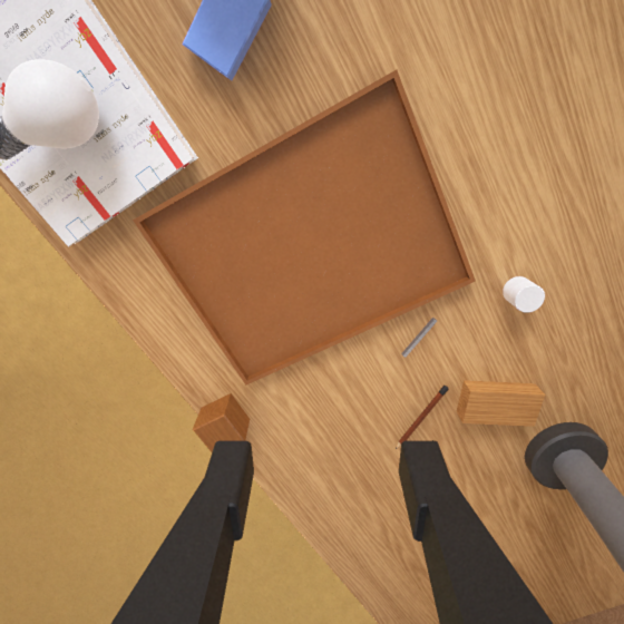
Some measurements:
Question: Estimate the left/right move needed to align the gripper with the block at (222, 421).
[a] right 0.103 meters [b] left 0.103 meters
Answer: [b]

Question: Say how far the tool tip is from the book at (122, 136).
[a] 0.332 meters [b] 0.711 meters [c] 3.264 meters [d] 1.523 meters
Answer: [a]

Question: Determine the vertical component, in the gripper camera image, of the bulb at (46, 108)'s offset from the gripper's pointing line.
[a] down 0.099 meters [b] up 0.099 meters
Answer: [b]

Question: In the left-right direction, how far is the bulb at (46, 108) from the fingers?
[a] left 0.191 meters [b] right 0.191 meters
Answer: [a]

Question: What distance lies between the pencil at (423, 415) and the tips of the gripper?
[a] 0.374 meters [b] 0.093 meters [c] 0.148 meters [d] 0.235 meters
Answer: [a]

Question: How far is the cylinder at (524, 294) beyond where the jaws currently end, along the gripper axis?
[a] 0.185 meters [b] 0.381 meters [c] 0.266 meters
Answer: [c]

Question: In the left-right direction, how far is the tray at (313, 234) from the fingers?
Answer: Left 0.007 meters

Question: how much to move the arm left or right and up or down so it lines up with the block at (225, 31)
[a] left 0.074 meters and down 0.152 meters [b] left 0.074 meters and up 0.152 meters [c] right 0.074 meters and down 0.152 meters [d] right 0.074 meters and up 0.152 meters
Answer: [b]

